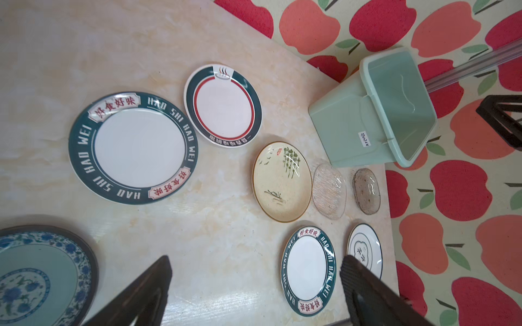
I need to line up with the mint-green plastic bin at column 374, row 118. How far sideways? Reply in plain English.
Laterally, the mint-green plastic bin at column 374, row 118 lies away from the gripper tips by 0.277 m right.

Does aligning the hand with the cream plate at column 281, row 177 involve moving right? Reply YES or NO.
YES.

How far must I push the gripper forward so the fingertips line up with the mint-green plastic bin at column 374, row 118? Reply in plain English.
Along the gripper's pointing direction, the mint-green plastic bin at column 374, row 118 lies ahead of the fingertips by 0.354 m.

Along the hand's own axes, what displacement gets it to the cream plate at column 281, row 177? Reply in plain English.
The hand-frame displacement from the fingertips to the cream plate at column 281, row 177 is 0.067 m right, 0.155 m down and 0.330 m forward.

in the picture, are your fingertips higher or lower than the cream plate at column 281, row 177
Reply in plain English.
In the picture, the fingertips appear lower than the cream plate at column 281, row 177.

